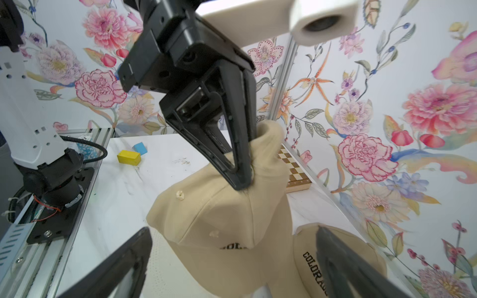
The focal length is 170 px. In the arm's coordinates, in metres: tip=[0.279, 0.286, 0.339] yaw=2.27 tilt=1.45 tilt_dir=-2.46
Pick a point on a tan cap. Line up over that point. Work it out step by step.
Tan cap: at (226, 229)
Spot straight below the gripper: below the image
Error right in the image ≈ -0.001 m
Error up in the image ≈ 0.025 m
Image right, in the arm's axes = (cos(yaw), sin(yaw)) = (cos(2.27), sin(2.27)) = (-0.644, 0.765)
Image up, in the arm's axes = (-sin(yaw), cos(yaw)) = (-0.765, -0.644)
Move = error right · image right + error up · image up = -0.001 · (-0.644, 0.765) + 0.025 · (-0.765, -0.644) = (-0.018, -0.017) m
New position = tip + move = (0.279, 0.286) + (-0.018, -0.017) = (0.261, 0.269) m
Distance to move = √((-0.018)² + (-0.017)²) = 0.025 m
Lined up before the move (within 0.02 m)? 0.025 ≥ 0.02, so no
